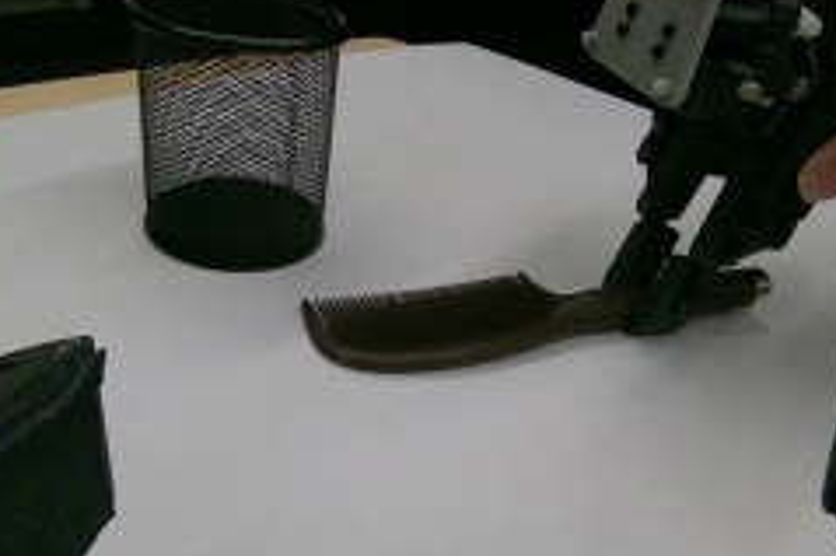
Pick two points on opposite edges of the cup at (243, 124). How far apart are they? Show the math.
True size ≈ 7.6 cm
Edge pixels: (141, 124), (330, 124)
Apparent size = 330 - 141 = 189 px
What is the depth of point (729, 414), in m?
0.305
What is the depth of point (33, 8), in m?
1.354
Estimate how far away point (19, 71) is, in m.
1.047
